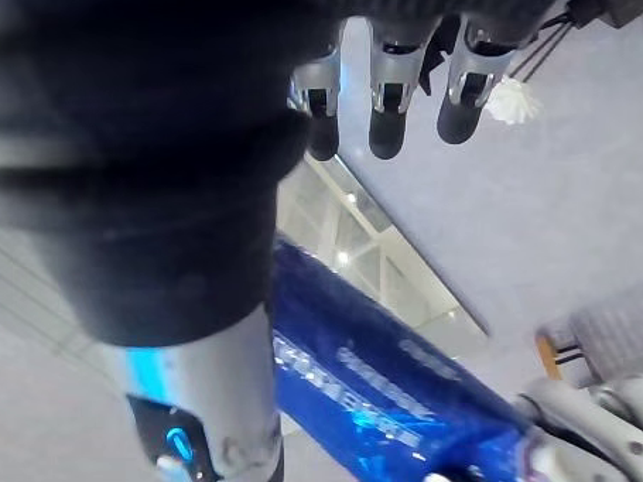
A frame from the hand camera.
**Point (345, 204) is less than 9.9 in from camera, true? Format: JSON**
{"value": false}

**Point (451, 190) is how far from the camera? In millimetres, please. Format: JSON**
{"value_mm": 473}

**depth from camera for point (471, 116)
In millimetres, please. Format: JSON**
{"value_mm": 163}

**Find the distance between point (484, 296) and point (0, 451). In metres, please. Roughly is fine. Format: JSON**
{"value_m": 0.98}

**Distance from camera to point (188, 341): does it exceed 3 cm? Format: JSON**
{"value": true}

